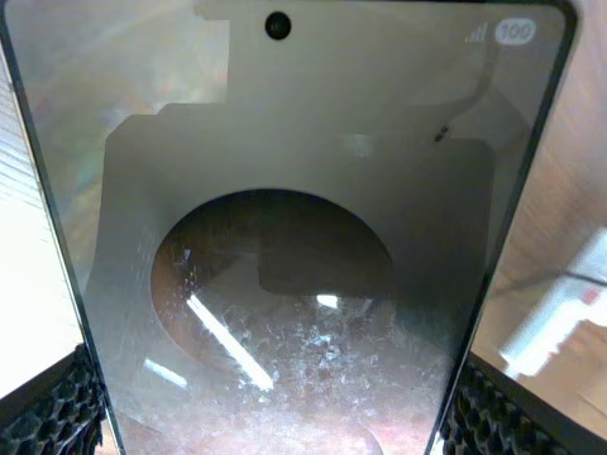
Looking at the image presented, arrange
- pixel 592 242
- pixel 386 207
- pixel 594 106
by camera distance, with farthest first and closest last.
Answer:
1. pixel 592 242
2. pixel 594 106
3. pixel 386 207

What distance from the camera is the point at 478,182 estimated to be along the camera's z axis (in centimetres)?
6.7

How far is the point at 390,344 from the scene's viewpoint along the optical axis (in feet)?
0.265

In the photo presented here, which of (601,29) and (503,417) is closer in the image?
(503,417)

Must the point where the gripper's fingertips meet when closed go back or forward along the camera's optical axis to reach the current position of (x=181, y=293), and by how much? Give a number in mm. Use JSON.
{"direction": "back", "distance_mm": 21}

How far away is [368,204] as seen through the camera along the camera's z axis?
6.8 cm

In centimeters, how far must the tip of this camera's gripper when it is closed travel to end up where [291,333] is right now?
2.2

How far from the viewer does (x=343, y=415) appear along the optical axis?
0.289ft

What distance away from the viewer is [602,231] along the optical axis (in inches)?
20.60

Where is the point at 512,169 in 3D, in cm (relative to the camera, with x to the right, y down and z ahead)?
(3.3, -0.9, 6.6)

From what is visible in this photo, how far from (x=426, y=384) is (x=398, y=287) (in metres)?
0.025

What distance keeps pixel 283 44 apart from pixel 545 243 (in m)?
0.491

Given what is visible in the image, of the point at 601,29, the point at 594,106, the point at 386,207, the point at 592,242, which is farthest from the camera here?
the point at 592,242

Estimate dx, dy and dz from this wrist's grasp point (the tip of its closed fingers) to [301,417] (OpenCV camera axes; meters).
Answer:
(0.007, 0.007, -0.006)

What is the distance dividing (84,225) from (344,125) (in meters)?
0.046

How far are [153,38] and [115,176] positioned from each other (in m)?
0.022

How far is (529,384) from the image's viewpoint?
647 mm

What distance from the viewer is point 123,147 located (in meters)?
0.063

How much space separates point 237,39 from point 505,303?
50.5 cm

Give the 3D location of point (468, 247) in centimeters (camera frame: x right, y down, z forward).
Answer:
(2.8, 0.3, 7.2)

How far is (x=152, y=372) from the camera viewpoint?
8.2 cm

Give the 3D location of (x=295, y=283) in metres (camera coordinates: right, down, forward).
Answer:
(-0.002, 0.010, 0.074)

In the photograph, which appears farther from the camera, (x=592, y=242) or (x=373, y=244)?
(x=592, y=242)

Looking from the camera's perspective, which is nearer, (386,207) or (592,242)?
(386,207)

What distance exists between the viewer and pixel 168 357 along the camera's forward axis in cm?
8.1

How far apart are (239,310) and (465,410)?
0.054 meters

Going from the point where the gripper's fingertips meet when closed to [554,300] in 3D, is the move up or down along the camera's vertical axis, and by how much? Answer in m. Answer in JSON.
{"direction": "down", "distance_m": 0.056}
